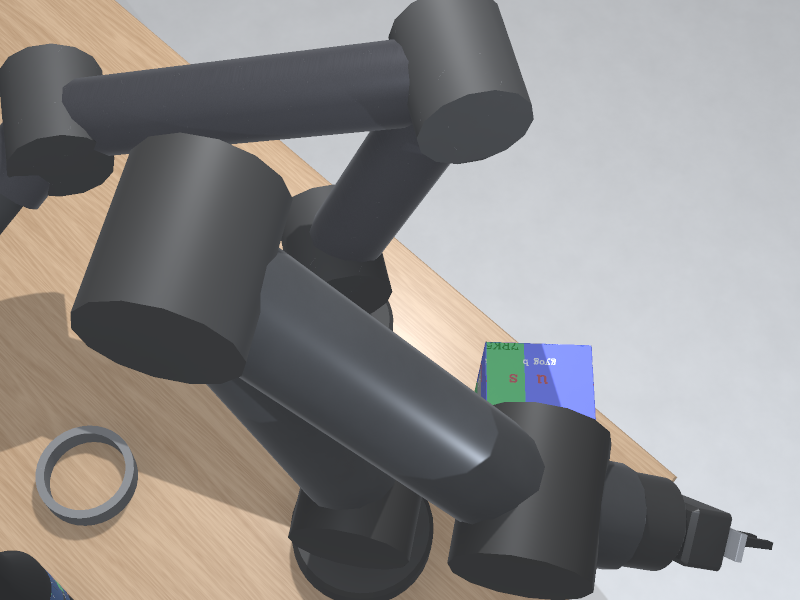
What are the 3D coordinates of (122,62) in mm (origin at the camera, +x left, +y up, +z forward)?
(322, 276, 1355)

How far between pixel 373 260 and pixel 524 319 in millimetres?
950

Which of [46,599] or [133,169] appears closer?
[133,169]

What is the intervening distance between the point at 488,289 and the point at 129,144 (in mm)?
1089

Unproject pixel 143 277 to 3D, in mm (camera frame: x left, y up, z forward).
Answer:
(135, 12, 614)

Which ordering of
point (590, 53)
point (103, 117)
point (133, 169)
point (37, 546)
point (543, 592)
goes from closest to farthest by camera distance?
point (133, 169), point (543, 592), point (103, 117), point (37, 546), point (590, 53)

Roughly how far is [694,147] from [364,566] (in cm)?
135.1

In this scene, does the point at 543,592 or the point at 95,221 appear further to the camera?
the point at 95,221

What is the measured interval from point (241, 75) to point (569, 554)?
16.95 inches

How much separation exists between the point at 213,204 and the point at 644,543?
0.397 m

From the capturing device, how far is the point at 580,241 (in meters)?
2.011

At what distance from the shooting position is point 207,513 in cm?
111.2

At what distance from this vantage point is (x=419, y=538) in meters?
1.071

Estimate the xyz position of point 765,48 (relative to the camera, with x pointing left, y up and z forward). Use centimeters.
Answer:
(-69.5, 47.8, 221.9)

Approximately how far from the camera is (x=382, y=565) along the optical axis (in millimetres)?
973

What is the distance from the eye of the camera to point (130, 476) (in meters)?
1.102

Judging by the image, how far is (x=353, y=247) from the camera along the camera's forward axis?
0.989 meters

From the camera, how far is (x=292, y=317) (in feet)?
2.199

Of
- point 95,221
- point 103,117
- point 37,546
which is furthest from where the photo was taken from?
point 95,221

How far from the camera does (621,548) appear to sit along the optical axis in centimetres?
81.2

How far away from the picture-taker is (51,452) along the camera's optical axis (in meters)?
1.110

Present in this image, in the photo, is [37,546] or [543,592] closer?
[543,592]

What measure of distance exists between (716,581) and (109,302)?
136.2cm
